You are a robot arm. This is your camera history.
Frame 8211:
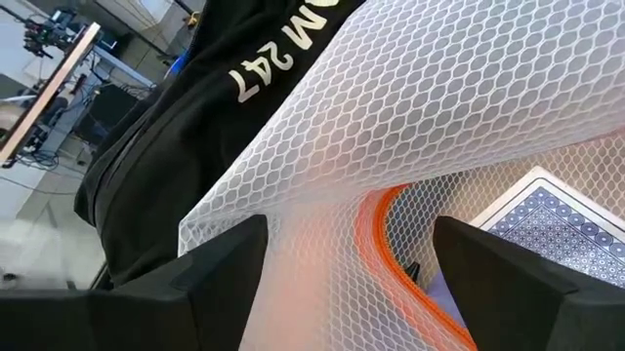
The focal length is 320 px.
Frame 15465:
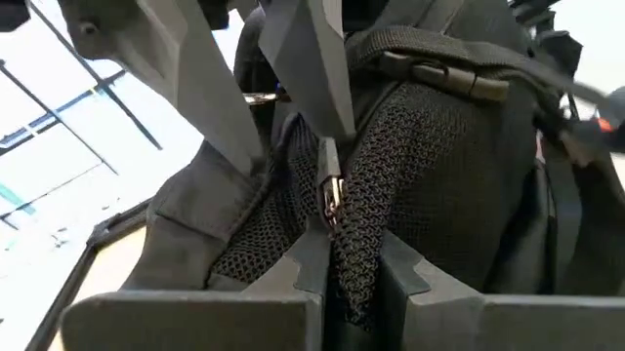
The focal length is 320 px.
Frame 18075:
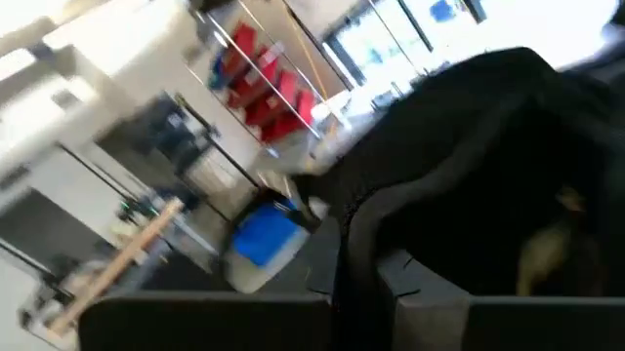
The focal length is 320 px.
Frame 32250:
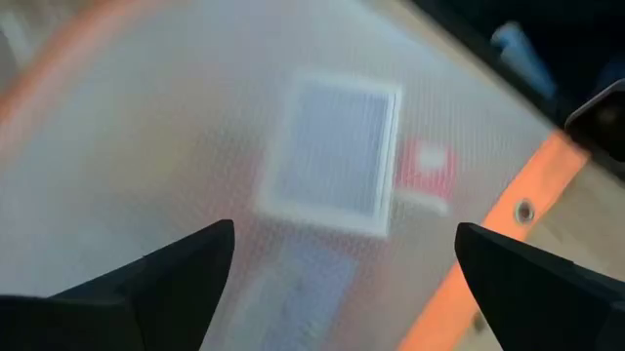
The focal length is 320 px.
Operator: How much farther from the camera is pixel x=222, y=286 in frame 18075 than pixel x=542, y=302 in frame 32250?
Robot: 291.8 cm
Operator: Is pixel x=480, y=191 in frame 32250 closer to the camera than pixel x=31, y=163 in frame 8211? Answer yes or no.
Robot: yes
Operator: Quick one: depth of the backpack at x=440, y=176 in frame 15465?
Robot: 11.9 cm
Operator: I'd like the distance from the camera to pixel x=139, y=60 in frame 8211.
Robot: 326.5 cm
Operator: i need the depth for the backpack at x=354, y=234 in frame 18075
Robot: 8.7 cm
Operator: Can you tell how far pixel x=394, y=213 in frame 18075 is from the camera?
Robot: 9.0 cm
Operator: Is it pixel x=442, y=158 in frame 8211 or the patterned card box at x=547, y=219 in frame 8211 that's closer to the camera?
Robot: pixel x=442, y=158 in frame 8211
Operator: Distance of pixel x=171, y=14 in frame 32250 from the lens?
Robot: 27.0 cm
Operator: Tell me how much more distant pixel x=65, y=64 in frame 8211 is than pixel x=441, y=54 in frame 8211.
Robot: 225.8 cm
